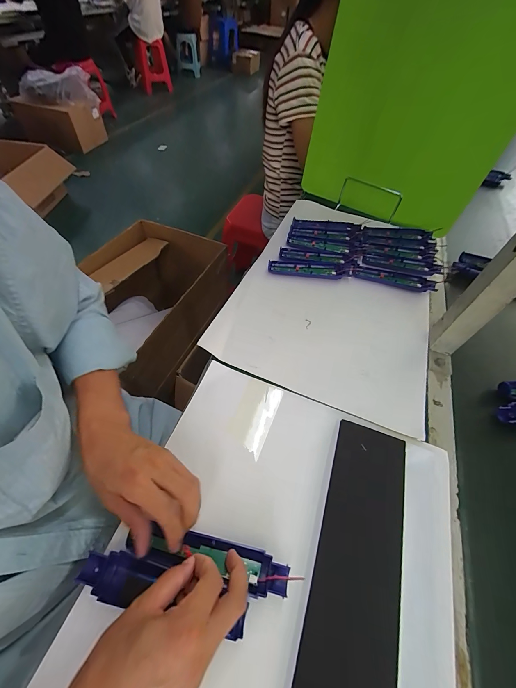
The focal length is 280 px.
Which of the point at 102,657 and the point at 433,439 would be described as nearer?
the point at 102,657

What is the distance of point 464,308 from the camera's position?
43.5cm

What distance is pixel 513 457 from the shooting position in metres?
0.436

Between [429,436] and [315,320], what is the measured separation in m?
0.255

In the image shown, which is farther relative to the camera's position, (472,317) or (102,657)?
(472,317)

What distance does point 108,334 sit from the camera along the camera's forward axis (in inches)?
15.51

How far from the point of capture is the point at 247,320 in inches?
19.68

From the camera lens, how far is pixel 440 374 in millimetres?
486

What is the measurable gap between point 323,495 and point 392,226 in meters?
0.673

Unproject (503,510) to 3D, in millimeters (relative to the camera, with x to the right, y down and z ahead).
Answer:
(369, 251, 423)

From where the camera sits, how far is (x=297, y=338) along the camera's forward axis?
49.5 centimetres

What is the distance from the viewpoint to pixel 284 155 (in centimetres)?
91.7

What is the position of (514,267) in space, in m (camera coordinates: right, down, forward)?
(0.333, -0.100, 0.364)

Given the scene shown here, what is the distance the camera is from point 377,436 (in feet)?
1.323

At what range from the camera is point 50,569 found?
10.84 inches

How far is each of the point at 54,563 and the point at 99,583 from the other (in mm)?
50

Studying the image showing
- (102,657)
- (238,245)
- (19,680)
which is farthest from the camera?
(238,245)

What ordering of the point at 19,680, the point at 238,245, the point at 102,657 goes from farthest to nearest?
1. the point at 238,245
2. the point at 19,680
3. the point at 102,657

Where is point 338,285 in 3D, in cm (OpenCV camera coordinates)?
(16.7, -12.2, 58.2)

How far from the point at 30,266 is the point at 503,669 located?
696mm

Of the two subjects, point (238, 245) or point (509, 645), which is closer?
point (509, 645)

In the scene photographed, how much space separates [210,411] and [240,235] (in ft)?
3.249

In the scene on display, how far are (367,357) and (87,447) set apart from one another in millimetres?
426
